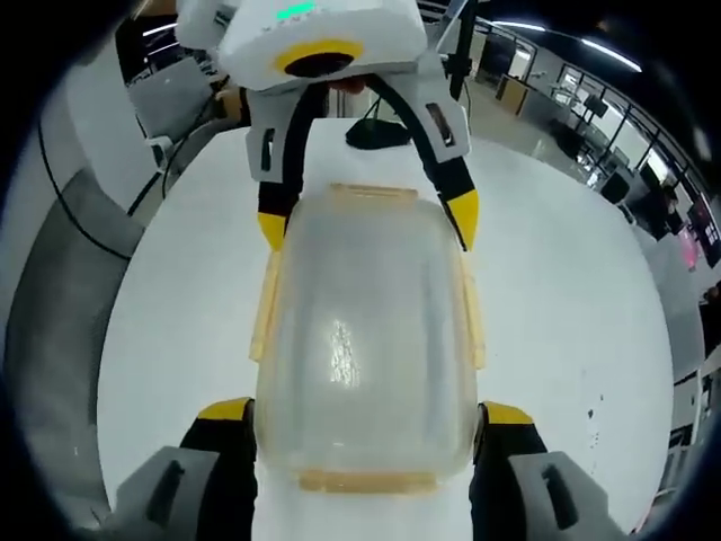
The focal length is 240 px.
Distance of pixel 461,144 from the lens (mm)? ~102 mm
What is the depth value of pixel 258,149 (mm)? ~114 mm
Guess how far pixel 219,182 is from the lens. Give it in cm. ~27.2 cm
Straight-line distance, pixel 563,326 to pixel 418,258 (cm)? ~20.8 cm
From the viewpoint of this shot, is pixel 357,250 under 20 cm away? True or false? true
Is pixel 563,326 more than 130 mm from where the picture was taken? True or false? true
